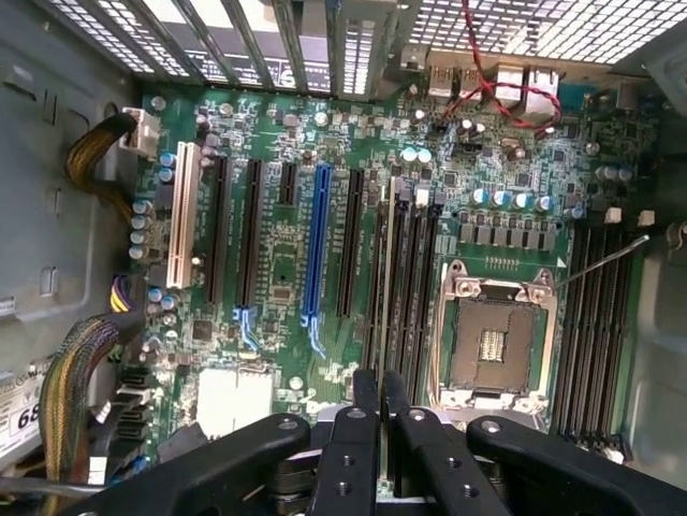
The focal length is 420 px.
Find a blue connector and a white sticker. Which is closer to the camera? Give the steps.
Blue connector: at (323, 171), depth ~ 25.1 cm
White sticker: at (19, 392), depth ~ 19.1 cm
Comparison: 19.1 < 25.1
Answer: white sticker
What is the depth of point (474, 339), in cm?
26.3
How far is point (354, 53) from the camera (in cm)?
19.2
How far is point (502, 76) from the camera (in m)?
0.230
